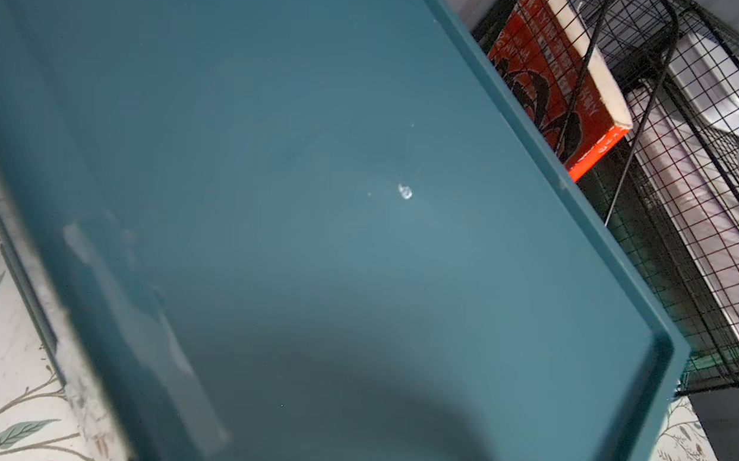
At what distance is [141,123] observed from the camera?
0.090 meters

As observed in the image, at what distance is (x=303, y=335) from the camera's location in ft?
0.298

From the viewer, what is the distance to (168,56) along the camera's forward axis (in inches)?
4.09

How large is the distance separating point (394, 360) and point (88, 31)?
0.109 meters

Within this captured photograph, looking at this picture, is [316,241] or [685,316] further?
[685,316]

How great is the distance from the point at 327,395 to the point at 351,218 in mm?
47

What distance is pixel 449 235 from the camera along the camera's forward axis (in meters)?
0.135

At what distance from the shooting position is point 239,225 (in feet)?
0.305

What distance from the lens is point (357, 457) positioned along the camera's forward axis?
87 millimetres

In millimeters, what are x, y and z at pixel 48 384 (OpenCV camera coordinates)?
(-198, 89, 213)

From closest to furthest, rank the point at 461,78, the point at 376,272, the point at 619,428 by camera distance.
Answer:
the point at 376,272 → the point at 619,428 → the point at 461,78

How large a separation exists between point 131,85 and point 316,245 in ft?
0.194

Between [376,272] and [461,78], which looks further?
[461,78]

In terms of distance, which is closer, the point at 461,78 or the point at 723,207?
the point at 461,78

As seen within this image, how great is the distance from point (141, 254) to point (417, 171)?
9.3 centimetres

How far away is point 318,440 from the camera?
8.3 cm

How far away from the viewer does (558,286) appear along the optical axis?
15.4 cm

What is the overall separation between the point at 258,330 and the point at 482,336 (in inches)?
2.71

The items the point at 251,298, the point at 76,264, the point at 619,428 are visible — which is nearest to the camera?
the point at 76,264

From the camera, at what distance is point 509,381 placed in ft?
0.395

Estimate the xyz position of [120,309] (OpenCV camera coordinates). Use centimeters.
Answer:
(-4.5, 1.3, 6.6)

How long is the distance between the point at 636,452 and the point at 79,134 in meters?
0.171

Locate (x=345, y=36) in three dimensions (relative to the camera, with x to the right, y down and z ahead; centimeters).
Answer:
(-1.0, -6.8, 15.5)
